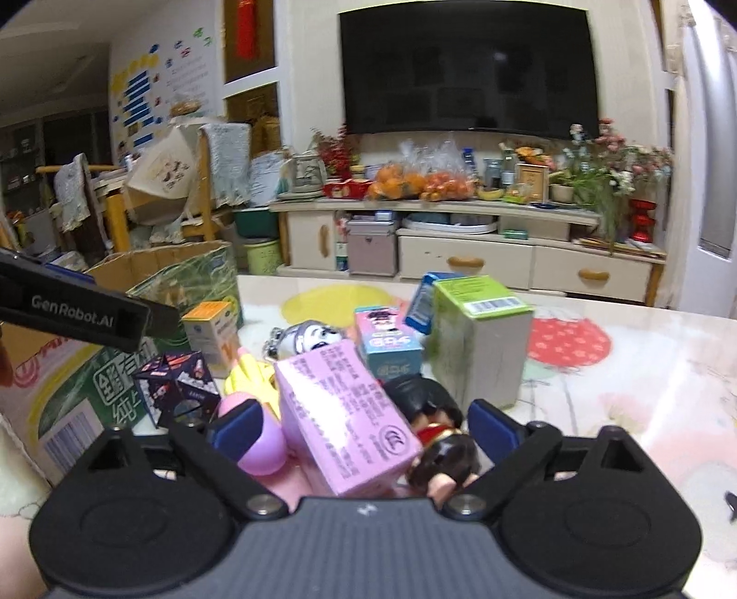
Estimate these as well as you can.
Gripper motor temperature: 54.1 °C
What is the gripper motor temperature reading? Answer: 54.1 °C
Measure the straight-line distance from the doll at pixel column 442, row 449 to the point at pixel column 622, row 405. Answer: 6.9 inches
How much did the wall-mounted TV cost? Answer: I can't tell its price from the photo.
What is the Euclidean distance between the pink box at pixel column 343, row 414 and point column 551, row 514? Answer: 4.0 inches
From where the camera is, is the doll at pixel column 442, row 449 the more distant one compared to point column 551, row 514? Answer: yes
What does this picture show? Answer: A black gripper is at a white table holding small boxes and toy figures, with a cream cabinet and a wall-mounted TV in the background.
